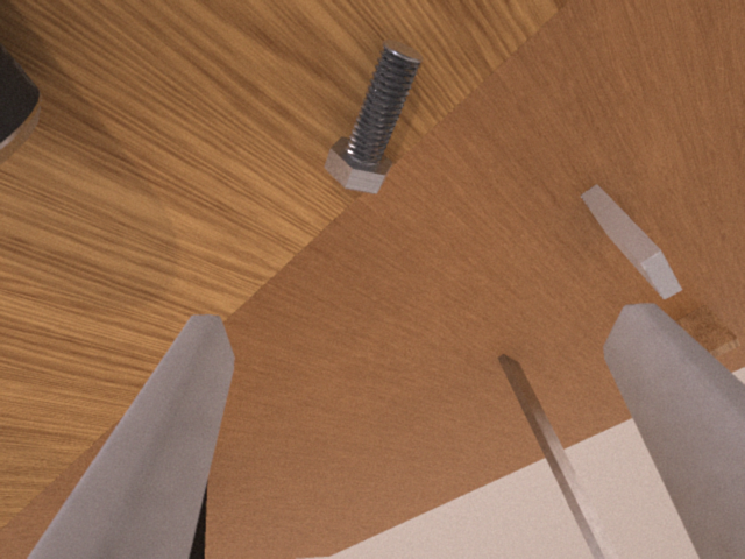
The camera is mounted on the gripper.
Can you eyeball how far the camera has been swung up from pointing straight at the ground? About 49°.
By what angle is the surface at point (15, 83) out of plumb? About 4°.
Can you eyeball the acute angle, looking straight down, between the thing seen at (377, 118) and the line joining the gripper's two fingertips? About 68°.
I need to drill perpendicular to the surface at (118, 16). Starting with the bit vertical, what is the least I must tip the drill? About 0°.
